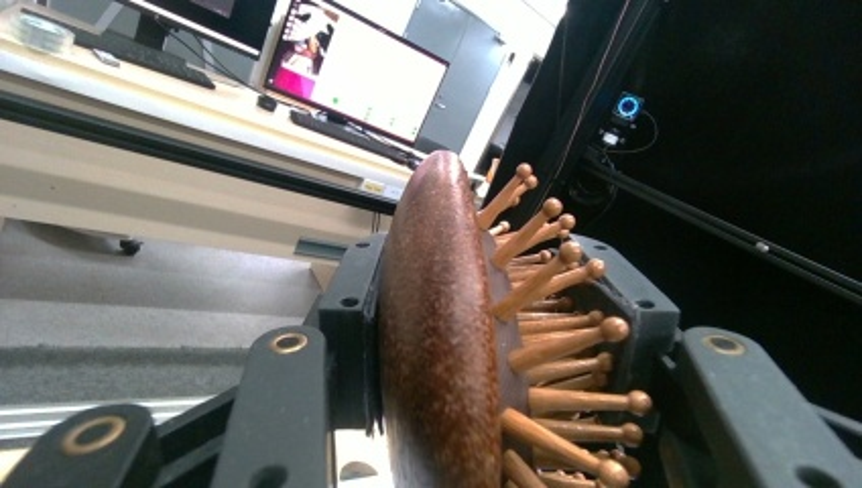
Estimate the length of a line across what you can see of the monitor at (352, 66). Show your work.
Actual span ≈ 60.8 cm
Edge pixels: (278, 38), (434, 98)
Span in pixels = √((434 - 278)² + (98 - 38)²) = 167 px
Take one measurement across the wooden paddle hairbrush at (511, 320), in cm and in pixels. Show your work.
Actual span ≈ 4.4 cm
Edge pixels: (381, 320), (623, 320)
Span in pixels = 623 - 381 = 242 px
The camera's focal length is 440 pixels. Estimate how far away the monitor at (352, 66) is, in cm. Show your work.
Depth = focal length × actual span / span in pixels = 440 × 60.8 / 167 = 160.2 cm
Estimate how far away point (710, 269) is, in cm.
113.5
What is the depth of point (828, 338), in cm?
93.4
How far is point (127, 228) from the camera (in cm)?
121.6
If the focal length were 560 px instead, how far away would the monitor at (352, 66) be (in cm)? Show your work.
Depth = focal length × actual span / span in pixels = 560 × 60.8 / 167 = 203.9 cm
